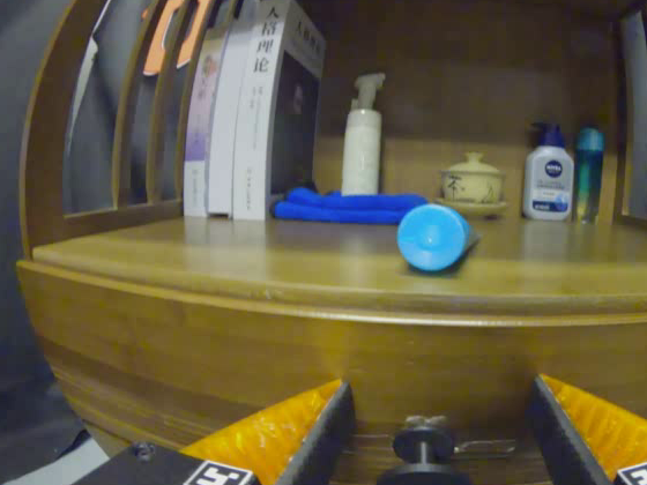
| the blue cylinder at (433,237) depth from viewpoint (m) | 0.158 |
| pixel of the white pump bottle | (362,136) |
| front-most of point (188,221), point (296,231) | point (296,231) |
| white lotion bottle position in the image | (549,174) |
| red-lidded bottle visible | NO |
